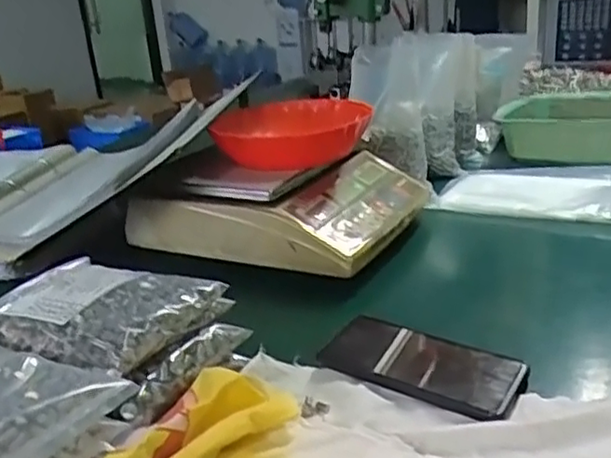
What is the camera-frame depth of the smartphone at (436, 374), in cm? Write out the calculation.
Edge pixels: (330, 339), (518, 397)
Actual size across the view ≈ 16.4 cm
Size in pixels = √((518 − 330)² + (397 − 339)²) = 197 px
Focal length ≈ 640 px
Depth = focal length × actual size ÷ size in pixels = 640 × 16.4 ÷ 197 = 53.3 cm
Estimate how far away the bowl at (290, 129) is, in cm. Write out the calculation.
Edge pixels: (208, 129), (373, 114)
Actual size across the view ≈ 22.0 cm
Size in pixels = √((373 − 208)² + (129 − 114)²) = 166 px
Depth = focal length × actual size ÷ size in pixels = 640 × 22.0 ÷ 166 = 84.8 cm
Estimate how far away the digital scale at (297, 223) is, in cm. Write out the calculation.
Edge pixels: (127, 206), (424, 206)
Actual size across the view ≈ 38.5 cm
Size in pixels = 424 − 127 = 297 px
Depth = focal length × actual size ÷ size in pixels = 640 × 38.5 ÷ 297 = 83.0 cm
